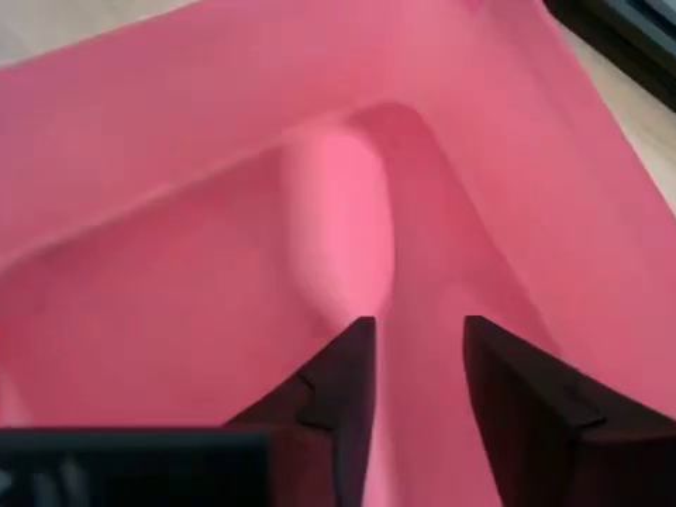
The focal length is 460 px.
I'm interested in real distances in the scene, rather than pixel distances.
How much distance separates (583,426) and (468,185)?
12.5cm

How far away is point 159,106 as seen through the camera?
16.6cm

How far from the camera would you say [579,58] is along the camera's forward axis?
0.187 m

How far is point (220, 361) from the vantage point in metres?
0.148

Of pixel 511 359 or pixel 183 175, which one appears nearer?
pixel 511 359

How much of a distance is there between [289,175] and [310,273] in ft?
0.119

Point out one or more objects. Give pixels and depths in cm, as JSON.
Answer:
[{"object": "pink spatula", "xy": [337, 211], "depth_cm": 16.0}]

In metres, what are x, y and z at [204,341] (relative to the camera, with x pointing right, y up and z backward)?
(-0.042, -0.028, -0.149)

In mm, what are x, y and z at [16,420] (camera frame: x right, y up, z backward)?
(-96, -50, -143)

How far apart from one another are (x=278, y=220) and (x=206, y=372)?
0.180ft

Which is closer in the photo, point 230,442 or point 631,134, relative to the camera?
point 230,442

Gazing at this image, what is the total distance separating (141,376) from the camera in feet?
0.480

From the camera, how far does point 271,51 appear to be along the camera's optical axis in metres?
0.173

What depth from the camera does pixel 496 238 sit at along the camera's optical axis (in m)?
0.167

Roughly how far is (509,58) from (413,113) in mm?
51

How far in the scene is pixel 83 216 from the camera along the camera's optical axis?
0.511ft

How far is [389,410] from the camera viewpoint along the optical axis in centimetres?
14.8

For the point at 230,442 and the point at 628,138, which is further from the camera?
the point at 628,138
